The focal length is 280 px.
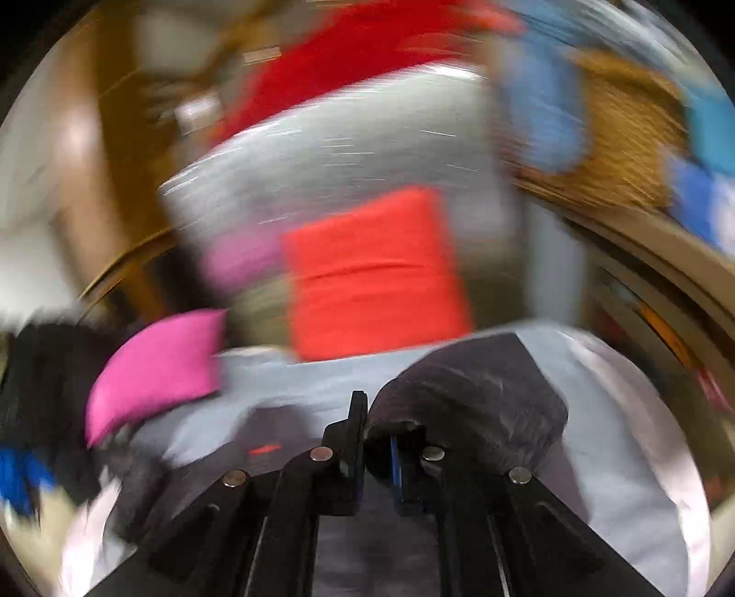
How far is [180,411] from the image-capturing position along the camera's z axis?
0.463 meters

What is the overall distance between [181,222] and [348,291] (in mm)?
628

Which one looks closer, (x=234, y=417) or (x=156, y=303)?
(x=234, y=417)

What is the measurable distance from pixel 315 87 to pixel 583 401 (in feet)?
2.796

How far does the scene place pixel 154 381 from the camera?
1.373 ft

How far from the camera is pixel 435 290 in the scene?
1.873 feet

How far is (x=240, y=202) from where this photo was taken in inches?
27.14

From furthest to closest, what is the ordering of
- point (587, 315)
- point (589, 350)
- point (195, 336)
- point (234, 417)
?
point (587, 315) → point (195, 336) → point (234, 417) → point (589, 350)

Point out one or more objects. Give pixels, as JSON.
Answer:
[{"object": "pale bed sheet", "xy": [620, 436]}]

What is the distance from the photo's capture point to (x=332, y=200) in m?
0.681

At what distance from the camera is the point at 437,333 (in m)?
0.554

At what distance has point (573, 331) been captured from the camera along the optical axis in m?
0.408

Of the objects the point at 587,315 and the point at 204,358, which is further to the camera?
the point at 587,315

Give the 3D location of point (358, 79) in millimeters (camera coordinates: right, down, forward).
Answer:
(-31, -596, 505)

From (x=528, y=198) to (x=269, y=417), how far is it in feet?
2.538

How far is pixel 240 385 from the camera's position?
0.499 meters

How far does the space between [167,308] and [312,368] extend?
604 millimetres

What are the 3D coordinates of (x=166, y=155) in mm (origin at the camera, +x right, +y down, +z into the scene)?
(-716, -582, 665)
